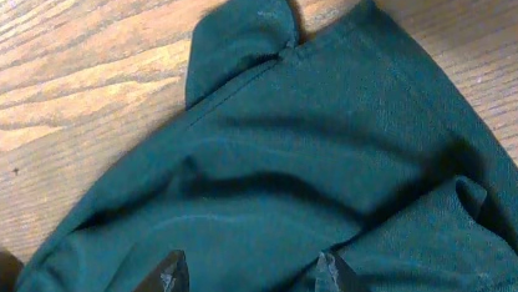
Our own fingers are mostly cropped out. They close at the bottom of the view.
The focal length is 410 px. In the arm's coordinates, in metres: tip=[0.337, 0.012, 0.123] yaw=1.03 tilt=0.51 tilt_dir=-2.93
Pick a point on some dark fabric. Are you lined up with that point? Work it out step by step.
Dark fabric: at (329, 152)
Spot straight below the gripper: (341, 186)
Gap right in the image ≈ -0.007 m
Gap up in the image ≈ 0.018 m
Image right, in the arm's axes = (cos(yaw), sin(yaw)) = (cos(1.03), sin(1.03)) = (0.515, 0.857)
Image up, in the arm's axes = (-sin(yaw), cos(yaw)) = (-0.857, 0.515)
Move = gap right × image right + gap up × image up = -0.007 × (0.515, 0.857) + 0.018 × (-0.857, 0.515) = (-0.019, 0.003) m
Target = tip + move = (0.337, 0.012) + (-0.019, 0.003) = (0.318, 0.015) m
Length of the move = √((-0.019)² + 0.003²) = 0.019 m
Lined up (within 0.02 m)? 0.019 < 0.02, so yes
